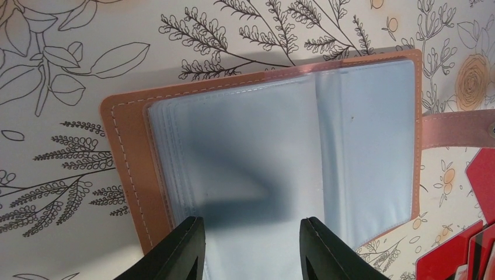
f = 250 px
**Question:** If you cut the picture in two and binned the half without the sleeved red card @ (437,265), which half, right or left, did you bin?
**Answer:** left

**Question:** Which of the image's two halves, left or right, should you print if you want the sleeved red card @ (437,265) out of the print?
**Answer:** left

